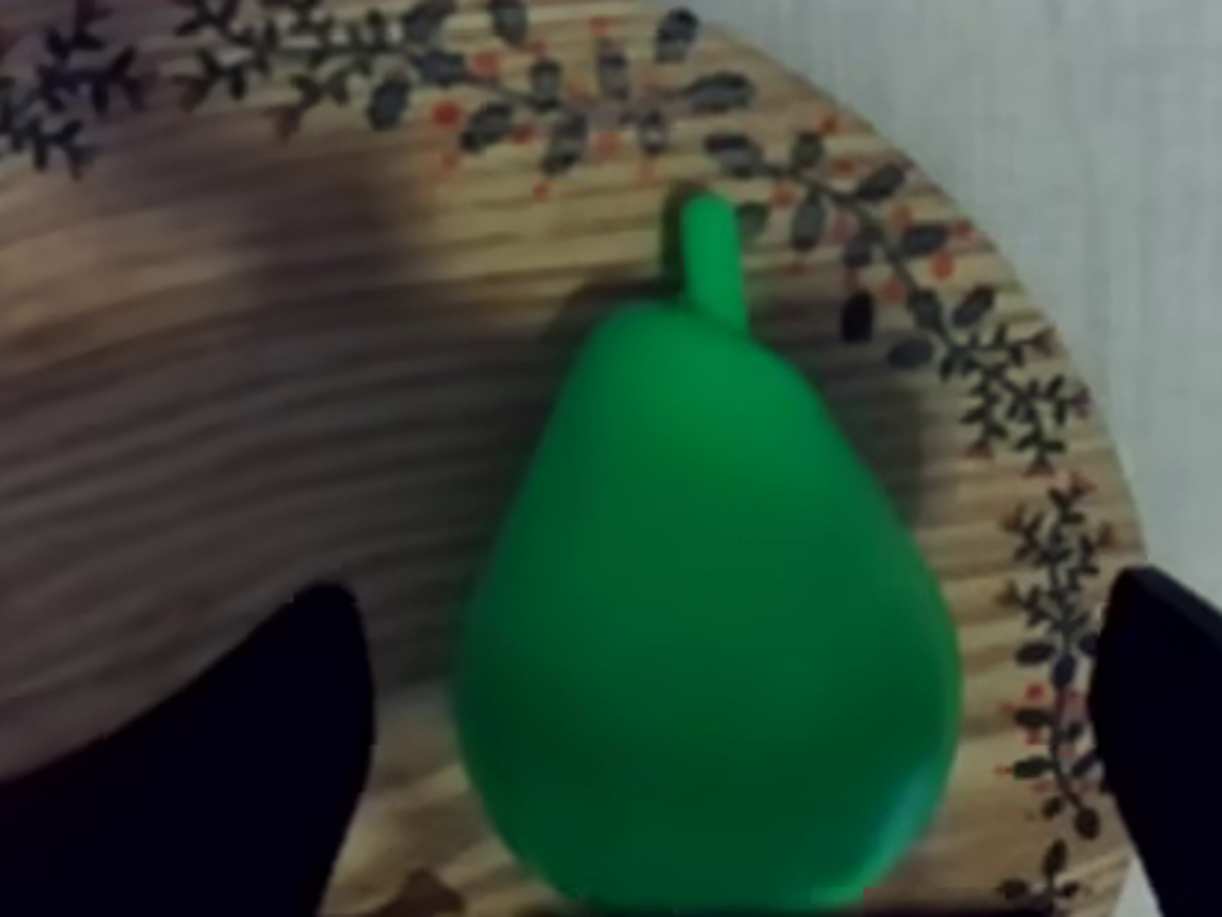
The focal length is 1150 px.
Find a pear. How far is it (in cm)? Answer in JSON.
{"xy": [710, 669], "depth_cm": 13.7}
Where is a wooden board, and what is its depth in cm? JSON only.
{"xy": [191, 224], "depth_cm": 15.2}
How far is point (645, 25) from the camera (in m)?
0.164
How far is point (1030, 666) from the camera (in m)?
0.212
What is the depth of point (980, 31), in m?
0.193
